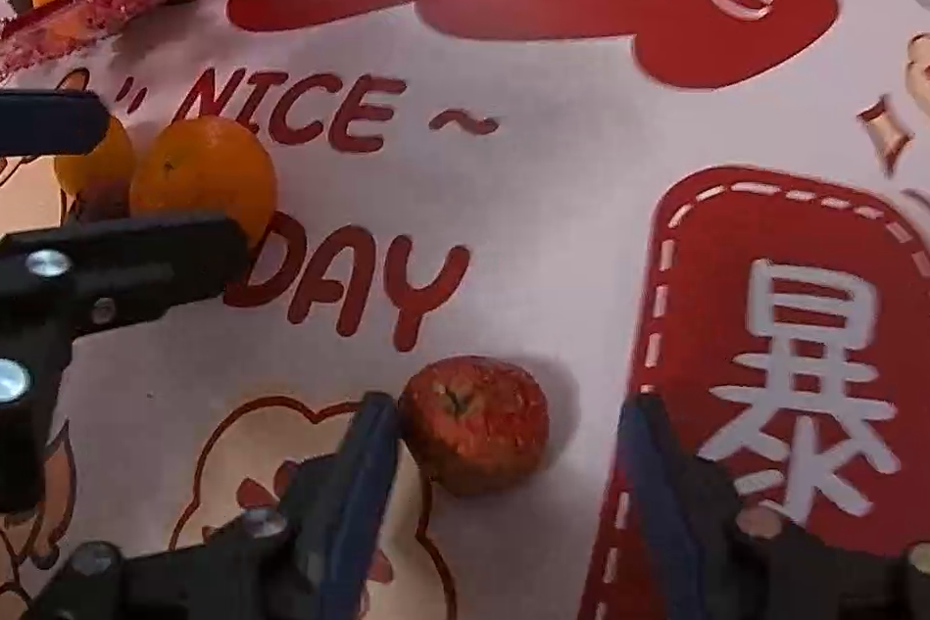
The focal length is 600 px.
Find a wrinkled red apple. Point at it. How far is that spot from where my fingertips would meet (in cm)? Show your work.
Where the fingertips would meet: pixel (514, 416), depth ≈ 12.9 cm
Wrinkled red apple: pixel (477, 423), depth ≈ 11.5 cm
Ahead = object depth - fingertip depth = 11.5 - 12.9 = -1.4 cm
Right of the fingertips ≈ -0.7 cm
Down from the fingertips ≈ -0.2 cm
Distance = √(ahead² + right² + down²) = √((-1.4)² + (-0.7)² + (-0.2)²) = 1.6 cm
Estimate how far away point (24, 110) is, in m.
0.119
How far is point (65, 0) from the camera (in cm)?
13.9
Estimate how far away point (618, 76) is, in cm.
18.5
